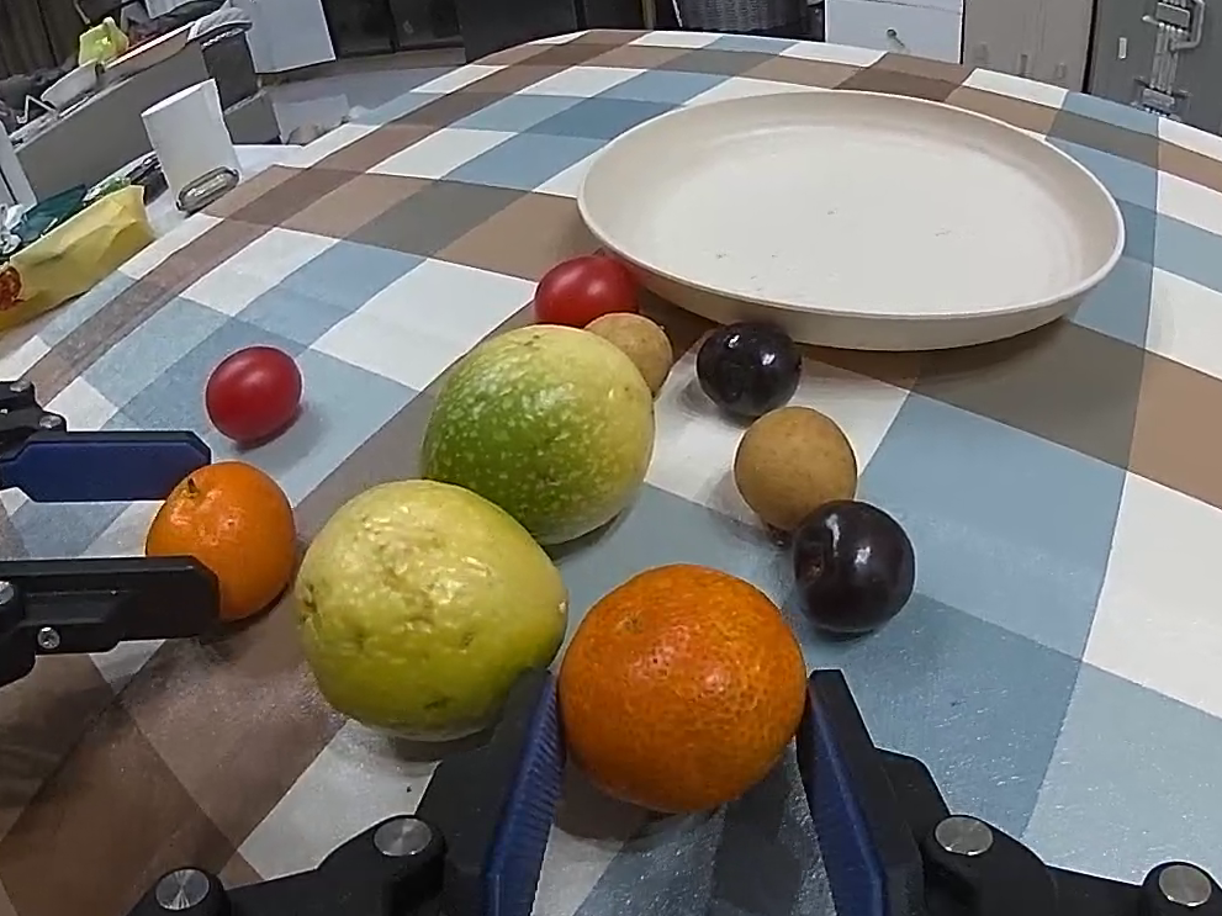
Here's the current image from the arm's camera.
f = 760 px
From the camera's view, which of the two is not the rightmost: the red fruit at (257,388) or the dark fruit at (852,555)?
The red fruit
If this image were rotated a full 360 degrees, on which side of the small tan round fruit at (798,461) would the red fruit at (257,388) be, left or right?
Left
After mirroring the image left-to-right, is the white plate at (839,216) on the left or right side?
Left
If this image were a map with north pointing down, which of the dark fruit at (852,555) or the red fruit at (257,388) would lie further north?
The dark fruit
